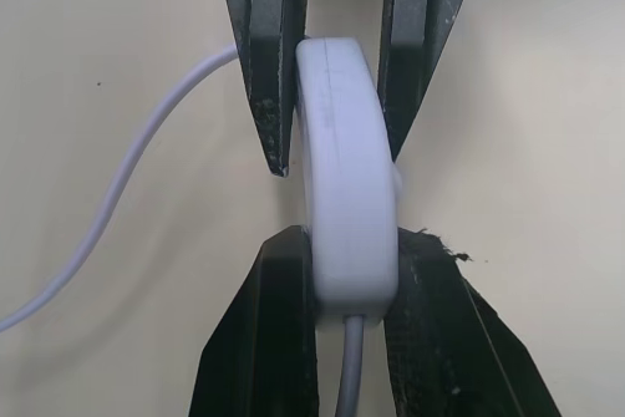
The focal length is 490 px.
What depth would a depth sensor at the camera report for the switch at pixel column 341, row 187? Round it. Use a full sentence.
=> The z-distance from the camera to the switch at pixel column 341, row 187 is 3 inches.
